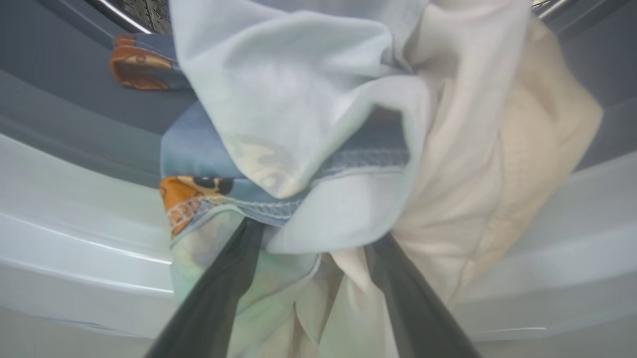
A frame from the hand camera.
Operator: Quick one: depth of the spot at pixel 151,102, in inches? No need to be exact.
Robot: 4 in
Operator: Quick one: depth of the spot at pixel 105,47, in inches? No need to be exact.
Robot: 4 in
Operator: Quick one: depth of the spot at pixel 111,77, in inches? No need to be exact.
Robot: 4 in
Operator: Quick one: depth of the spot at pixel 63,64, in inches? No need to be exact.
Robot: 3 in
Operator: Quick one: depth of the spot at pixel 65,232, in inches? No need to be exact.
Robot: 4 in
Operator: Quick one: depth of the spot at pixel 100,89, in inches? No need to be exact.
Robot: 3 in
